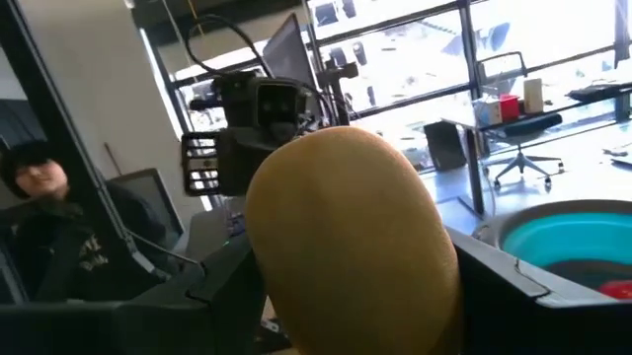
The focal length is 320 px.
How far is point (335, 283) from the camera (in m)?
0.07
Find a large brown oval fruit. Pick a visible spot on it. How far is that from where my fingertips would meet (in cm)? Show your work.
Where the fingertips would meet: pixel (353, 231), depth ≈ 10.9 cm
Large brown oval fruit: pixel (354, 249), depth ≈ 7.2 cm
Ahead = object depth - fingertip depth = 7.2 - 10.9 = -3.7 cm
Right of the fingertips ≈ -0.3 cm
Down from the fingertips ≈ -0.2 cm
Straight-line distance = √(ahead² + right² + down²) = √((-3.7)² + (-0.3)² + (-0.2)²) = 3.7 cm
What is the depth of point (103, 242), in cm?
53.8
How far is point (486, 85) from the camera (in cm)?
346.5
